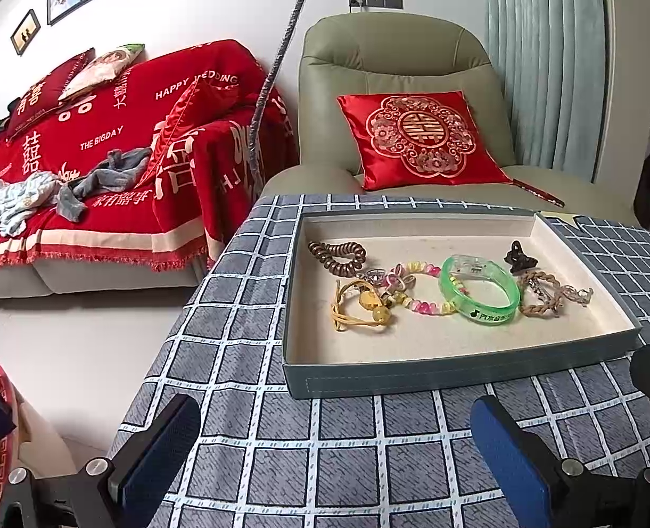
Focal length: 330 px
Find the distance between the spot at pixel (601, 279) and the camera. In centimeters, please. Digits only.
23.4
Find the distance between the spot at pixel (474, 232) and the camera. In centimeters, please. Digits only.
36.2
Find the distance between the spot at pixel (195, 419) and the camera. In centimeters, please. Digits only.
9.7
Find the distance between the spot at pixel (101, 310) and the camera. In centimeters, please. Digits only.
117.0
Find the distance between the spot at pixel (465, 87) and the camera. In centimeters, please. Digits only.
98.1
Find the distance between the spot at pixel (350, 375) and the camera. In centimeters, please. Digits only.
18.4
